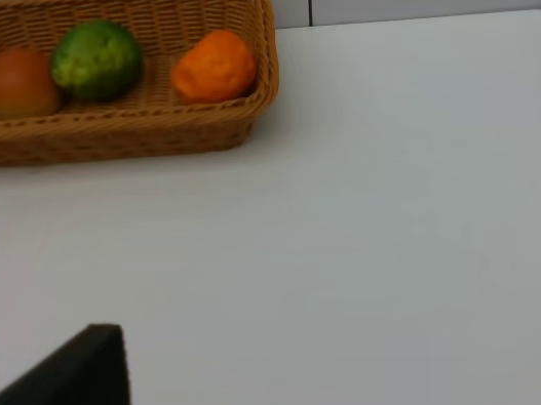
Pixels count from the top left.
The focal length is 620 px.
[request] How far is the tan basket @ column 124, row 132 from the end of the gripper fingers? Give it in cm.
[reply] 42.8cm
